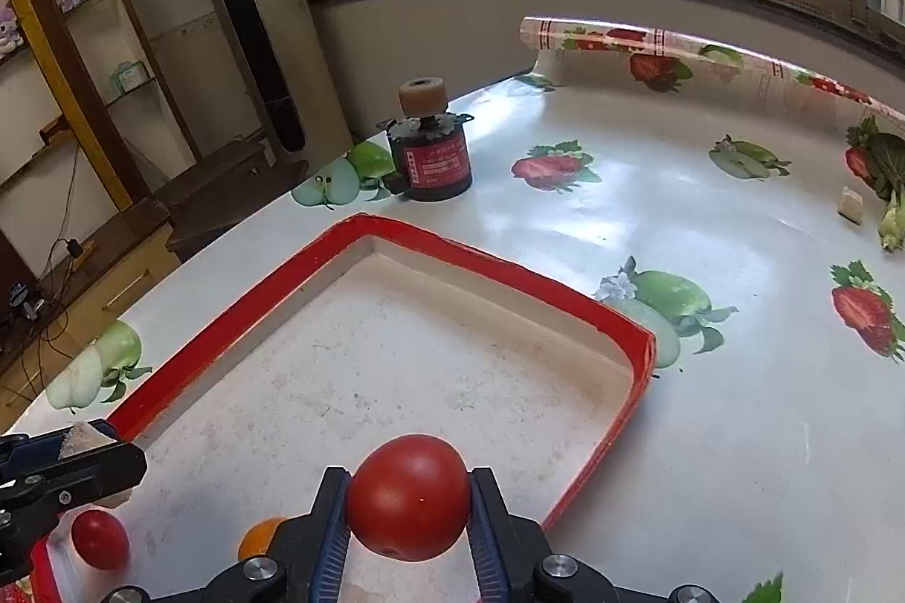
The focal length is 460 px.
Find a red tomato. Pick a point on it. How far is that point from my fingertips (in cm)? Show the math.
Where the fingertips would meet: at (409, 489), depth ≈ 12.9 cm
Red tomato: at (407, 507), depth ≈ 10.3 cm
Forward = object depth - fingertip depth = 10.3 - 12.9 = -2.6 cm
Right of the fingertips ≈ 0.0 cm
Down from the fingertips ≈ -0.3 cm
Total distance = √(forward² + right² + down²) = √((-2.6)² + 0.0² + (-0.3)²) = 2.6 cm
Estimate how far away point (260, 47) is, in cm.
139.8
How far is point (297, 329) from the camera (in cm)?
27.1
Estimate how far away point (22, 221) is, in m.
1.352
